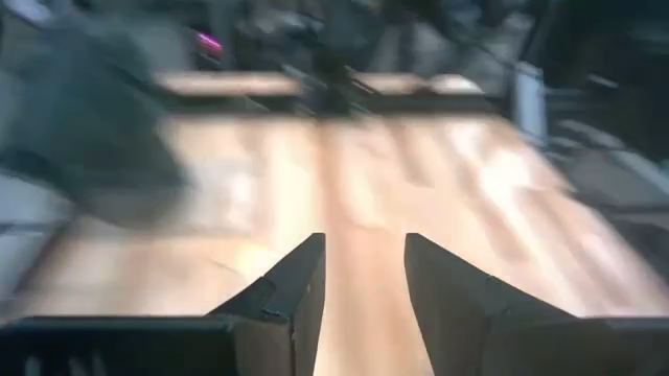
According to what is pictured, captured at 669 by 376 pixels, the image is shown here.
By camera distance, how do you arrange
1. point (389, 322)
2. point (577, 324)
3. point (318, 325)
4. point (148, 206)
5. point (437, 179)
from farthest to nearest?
point (437, 179), point (148, 206), point (389, 322), point (318, 325), point (577, 324)

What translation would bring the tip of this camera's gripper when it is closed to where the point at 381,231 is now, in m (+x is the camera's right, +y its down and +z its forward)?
(0.049, 0.034, 0.342)

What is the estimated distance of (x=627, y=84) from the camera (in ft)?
2.278

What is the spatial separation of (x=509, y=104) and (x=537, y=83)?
66 mm

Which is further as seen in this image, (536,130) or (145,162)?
(536,130)

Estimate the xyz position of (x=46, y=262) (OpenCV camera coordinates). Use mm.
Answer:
(-337, 83, 388)

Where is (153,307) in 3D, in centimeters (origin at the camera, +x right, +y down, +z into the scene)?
(-19.3, 12.3, 35.4)

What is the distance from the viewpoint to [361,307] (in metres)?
0.366

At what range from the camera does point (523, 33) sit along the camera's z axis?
0.614 meters

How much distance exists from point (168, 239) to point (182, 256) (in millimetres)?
35

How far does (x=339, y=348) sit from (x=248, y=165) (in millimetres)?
323

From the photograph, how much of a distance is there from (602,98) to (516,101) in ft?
0.757

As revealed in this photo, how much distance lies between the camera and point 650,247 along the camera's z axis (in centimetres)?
45.0

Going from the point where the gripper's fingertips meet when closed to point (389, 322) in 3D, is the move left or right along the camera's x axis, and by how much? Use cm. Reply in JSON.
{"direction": "right", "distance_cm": 4.5}

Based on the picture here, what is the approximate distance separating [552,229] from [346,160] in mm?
318

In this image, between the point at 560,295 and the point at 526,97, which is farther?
the point at 526,97

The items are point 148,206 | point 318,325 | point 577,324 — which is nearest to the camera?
point 577,324

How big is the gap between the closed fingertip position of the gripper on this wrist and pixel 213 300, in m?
0.307

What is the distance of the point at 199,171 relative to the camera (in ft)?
1.726

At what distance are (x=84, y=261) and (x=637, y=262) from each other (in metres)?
0.682

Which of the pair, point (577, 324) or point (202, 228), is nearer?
point (577, 324)

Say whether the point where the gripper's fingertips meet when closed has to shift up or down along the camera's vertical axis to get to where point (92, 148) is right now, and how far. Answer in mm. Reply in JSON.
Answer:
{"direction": "up", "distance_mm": 61}

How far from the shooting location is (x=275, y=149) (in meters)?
0.580

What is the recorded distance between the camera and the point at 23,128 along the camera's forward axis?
30.4cm

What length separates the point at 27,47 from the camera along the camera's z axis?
337mm

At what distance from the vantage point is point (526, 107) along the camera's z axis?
25.69 inches

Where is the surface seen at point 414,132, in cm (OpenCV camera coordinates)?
(14.8, -11.2, 64.4)
